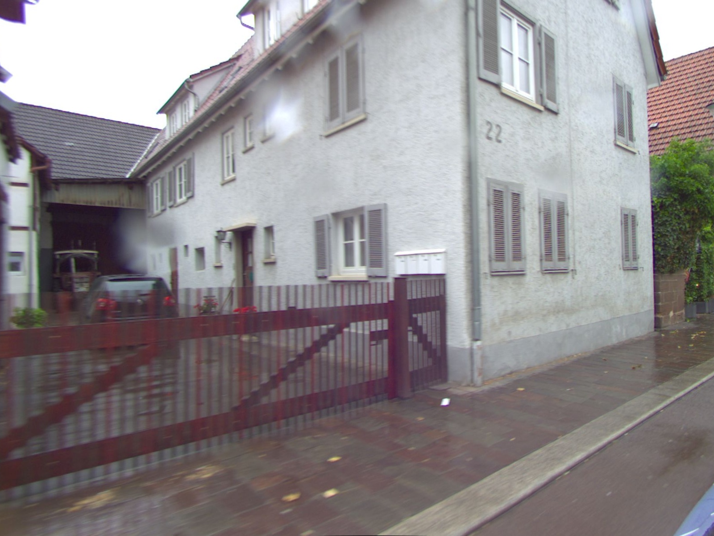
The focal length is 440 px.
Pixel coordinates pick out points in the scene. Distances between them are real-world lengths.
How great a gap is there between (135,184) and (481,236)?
1740cm

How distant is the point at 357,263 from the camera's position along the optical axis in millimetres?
7634

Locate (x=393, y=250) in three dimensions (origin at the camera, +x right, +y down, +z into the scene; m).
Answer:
(0.55, -0.25, 6.63)

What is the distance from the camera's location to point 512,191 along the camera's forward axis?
20.2ft

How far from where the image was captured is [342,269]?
8.00m

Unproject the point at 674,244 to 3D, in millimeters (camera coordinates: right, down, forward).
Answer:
(7594, -543, 10299)

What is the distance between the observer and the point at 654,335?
30.0 ft

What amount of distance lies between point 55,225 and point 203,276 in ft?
36.5

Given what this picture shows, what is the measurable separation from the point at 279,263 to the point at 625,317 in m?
7.23

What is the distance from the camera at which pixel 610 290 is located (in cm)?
830

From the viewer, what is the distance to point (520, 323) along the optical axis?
6258 mm

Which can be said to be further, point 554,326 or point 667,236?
point 667,236

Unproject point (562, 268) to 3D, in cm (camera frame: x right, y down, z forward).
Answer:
(334, 1, 708)

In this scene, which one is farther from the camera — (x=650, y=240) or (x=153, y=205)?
(x=153, y=205)

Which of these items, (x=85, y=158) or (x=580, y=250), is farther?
(x=85, y=158)

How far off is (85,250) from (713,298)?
2362 cm

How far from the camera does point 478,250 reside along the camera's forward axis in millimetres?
5518

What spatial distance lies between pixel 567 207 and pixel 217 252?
9.16 meters

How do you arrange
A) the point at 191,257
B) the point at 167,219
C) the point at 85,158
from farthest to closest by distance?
the point at 85,158
the point at 167,219
the point at 191,257

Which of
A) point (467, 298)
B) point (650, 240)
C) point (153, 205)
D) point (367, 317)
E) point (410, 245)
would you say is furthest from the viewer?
point (153, 205)

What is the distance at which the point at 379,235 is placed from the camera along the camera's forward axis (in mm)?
6859

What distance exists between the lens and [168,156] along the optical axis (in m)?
16.2

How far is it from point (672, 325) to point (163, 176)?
16.7 meters
